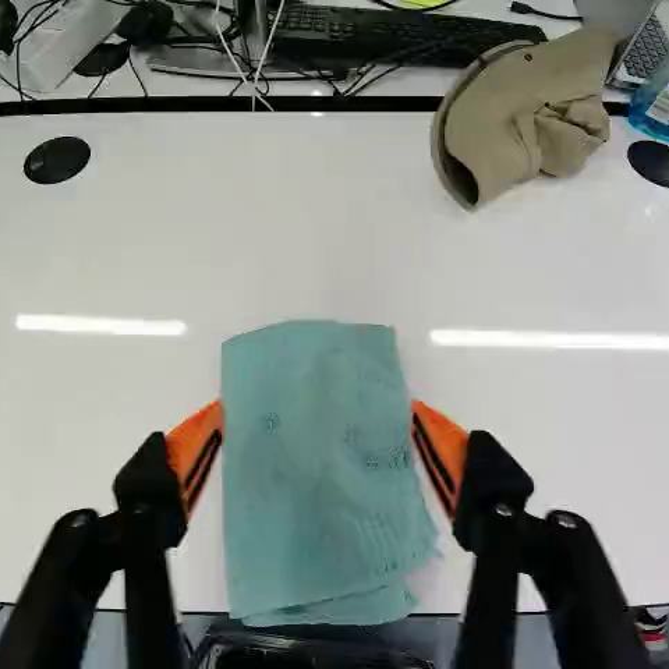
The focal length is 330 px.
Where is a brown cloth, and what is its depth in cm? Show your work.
Location: (524, 114)
Edge pixels: (431, 144), (602, 88)
Apparent span = √((602 − 431)² + (144 − 88)²) = 180 px
Real span ≈ 24.0 cm
Depth = focal length × real span / apparent span = 330 × 24.0 / 180 = 44.0 cm
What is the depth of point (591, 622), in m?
0.08
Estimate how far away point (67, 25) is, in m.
0.48
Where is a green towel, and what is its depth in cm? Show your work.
Location: (329, 526)
Edge pixels: (325, 323), (332, 621)
Apparent span = √((332 − 325)² + (621 − 323)²) = 298 px
Real span ≈ 23.6 cm
Depth = focal length × real span / apparent span = 330 × 23.6 / 298 = 26.1 cm
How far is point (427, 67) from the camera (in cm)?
50.4
